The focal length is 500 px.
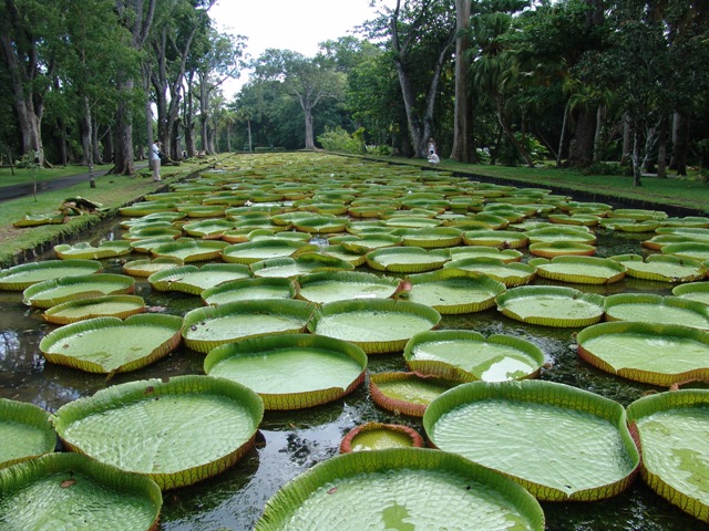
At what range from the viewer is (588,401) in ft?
7.45

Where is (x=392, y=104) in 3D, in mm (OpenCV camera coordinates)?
(2007, -8465, 26312)

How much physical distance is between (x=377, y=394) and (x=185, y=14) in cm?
2282

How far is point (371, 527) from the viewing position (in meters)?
1.59

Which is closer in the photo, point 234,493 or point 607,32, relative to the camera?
point 234,493

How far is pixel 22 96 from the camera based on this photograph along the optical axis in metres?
18.6

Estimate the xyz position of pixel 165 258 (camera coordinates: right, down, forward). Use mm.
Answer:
(-1966, -75, 5215)

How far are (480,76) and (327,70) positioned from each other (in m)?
33.5

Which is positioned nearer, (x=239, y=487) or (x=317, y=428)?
(x=239, y=487)

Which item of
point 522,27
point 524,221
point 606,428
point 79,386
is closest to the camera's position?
point 606,428

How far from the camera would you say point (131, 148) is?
15.8 metres

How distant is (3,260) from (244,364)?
3.88m

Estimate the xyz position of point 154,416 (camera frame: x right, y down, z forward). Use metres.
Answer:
(-0.91, 0.69, 2.29)

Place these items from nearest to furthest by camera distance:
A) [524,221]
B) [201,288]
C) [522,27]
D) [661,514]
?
1. [661,514]
2. [201,288]
3. [524,221]
4. [522,27]

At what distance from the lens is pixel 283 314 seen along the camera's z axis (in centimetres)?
359

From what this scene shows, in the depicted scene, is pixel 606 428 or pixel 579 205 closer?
pixel 606 428

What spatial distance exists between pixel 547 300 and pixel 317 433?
7.57 ft

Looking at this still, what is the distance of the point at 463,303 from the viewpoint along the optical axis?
379cm

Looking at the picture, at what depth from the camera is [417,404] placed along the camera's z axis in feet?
7.88

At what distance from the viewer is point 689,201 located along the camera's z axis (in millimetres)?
8445

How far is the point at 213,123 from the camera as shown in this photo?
4756 centimetres

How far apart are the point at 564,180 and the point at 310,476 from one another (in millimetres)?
12236

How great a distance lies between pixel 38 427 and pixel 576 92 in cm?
1490
